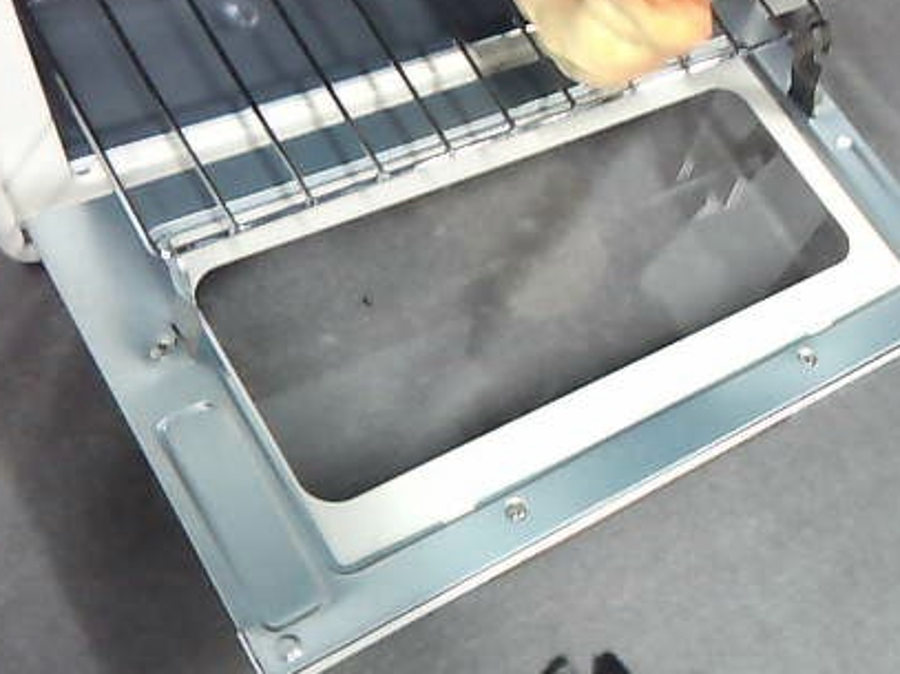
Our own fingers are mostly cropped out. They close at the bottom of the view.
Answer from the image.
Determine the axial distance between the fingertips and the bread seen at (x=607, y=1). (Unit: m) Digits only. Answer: 0.203
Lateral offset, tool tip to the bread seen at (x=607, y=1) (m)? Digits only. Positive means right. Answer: 0.006
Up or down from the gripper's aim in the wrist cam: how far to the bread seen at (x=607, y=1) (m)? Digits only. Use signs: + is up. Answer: 0.090
